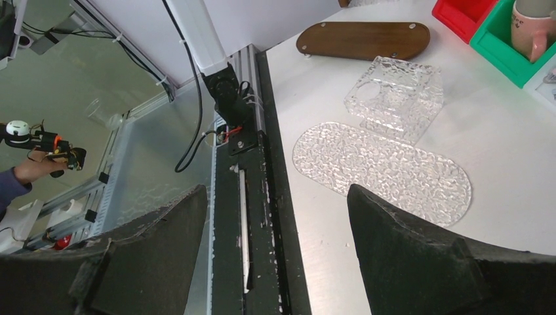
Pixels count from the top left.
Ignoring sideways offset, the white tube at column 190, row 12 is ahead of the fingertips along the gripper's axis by fifteen inches.
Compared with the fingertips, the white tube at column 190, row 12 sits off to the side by six inches left.
